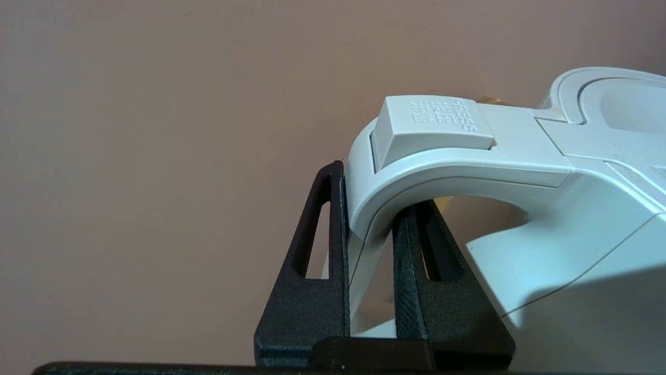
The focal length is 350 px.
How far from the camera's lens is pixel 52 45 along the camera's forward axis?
23.9 centimetres

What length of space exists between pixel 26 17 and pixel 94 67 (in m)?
0.043

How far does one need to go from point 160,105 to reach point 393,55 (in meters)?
0.201

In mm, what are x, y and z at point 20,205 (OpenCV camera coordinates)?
(-253, 15, 282)

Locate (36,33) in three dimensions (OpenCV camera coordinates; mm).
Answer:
(-197, -103, 233)

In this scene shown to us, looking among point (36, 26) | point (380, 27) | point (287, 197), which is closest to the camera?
point (36, 26)

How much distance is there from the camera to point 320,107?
0.316 metres

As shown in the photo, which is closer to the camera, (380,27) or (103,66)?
(103,66)

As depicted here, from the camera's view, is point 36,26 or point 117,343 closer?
point 36,26

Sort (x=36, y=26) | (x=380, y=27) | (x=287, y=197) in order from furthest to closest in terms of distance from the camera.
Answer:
(x=287, y=197), (x=380, y=27), (x=36, y=26)

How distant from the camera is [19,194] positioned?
0.912 ft

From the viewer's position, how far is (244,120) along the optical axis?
0.302m

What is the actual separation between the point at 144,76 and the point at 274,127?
0.349 ft

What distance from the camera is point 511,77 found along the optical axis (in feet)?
1.181

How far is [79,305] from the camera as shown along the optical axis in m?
0.342

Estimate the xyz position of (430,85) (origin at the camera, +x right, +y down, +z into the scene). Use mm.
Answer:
(94, -98, 338)

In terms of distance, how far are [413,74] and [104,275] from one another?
0.352 m

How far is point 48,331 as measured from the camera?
13.63 inches

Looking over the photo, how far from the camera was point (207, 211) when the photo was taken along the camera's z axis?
334mm

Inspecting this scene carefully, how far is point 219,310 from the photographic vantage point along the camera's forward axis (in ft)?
1.307

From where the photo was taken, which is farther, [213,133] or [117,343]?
[117,343]

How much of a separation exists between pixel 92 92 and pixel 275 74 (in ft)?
0.448

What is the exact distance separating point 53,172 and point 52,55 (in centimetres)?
9.1
